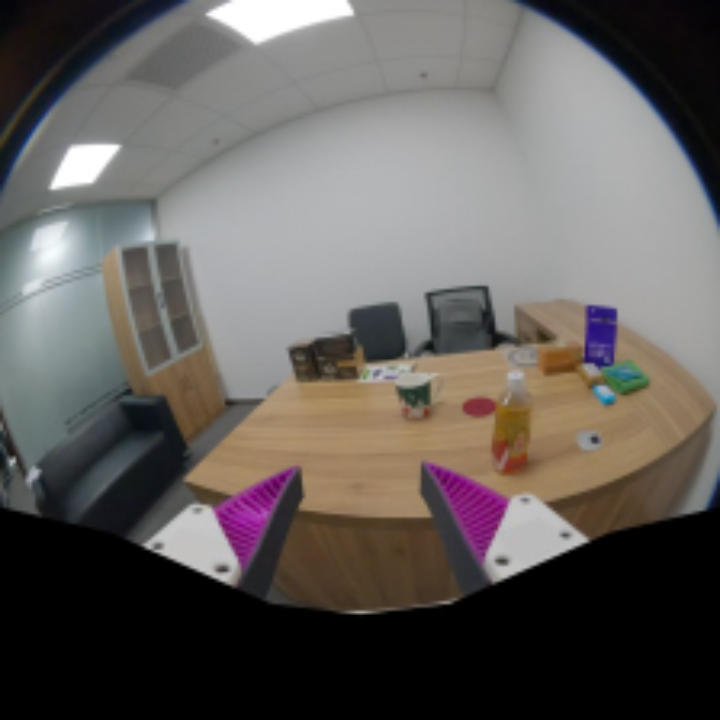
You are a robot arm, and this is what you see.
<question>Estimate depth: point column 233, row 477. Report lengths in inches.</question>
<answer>22.6in</answer>
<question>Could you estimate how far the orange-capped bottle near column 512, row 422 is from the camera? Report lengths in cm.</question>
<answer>40.2cm</answer>
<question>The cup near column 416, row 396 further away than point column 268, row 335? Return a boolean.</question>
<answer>False</answer>
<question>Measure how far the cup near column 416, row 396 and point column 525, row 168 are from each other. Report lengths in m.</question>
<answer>2.136m</answer>
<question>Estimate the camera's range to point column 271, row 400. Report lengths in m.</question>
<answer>0.985m</answer>
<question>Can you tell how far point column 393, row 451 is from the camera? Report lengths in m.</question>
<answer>0.584m</answer>
